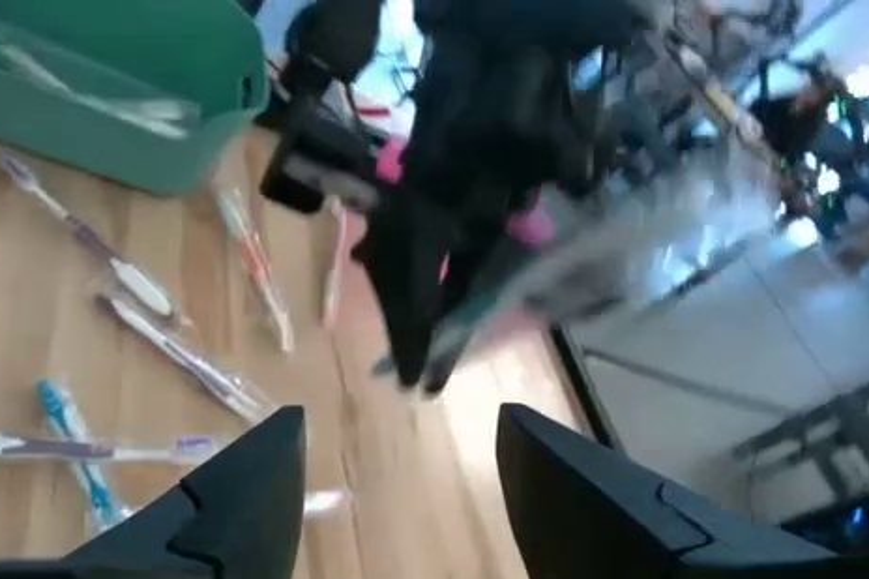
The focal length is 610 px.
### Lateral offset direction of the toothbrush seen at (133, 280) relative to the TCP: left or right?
left

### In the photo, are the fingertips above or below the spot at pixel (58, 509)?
above

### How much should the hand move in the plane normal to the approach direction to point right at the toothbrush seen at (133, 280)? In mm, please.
184 left and 72 down

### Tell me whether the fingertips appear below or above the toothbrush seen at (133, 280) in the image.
below

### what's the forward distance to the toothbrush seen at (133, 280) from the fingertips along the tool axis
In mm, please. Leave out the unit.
356

